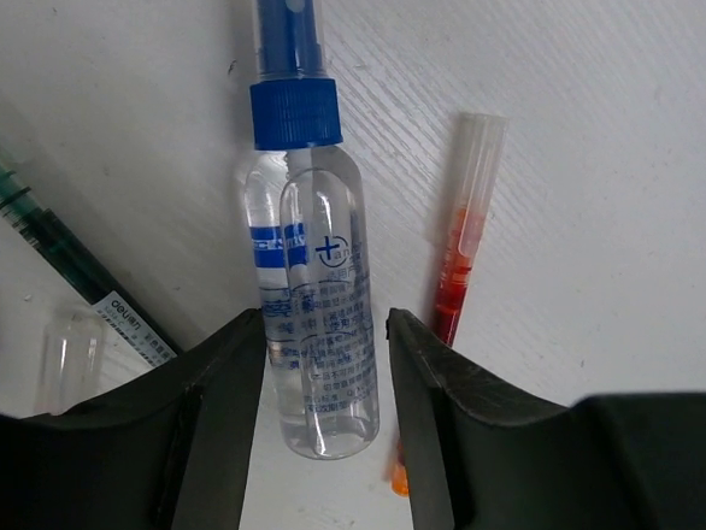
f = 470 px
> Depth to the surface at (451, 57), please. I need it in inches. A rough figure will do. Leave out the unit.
6
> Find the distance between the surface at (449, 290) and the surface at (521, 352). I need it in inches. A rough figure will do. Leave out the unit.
2
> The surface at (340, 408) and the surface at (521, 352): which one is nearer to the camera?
surface at (340, 408)
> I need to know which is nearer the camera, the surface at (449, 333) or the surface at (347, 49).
surface at (347, 49)
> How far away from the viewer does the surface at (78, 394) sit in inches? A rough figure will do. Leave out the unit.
6
